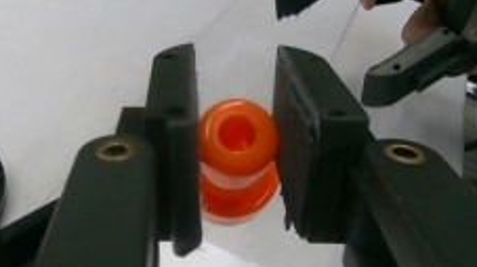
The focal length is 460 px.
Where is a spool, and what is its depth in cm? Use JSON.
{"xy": [236, 127], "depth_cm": 10.6}
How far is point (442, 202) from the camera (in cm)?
6.5
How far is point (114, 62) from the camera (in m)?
0.299
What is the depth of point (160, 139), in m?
0.082
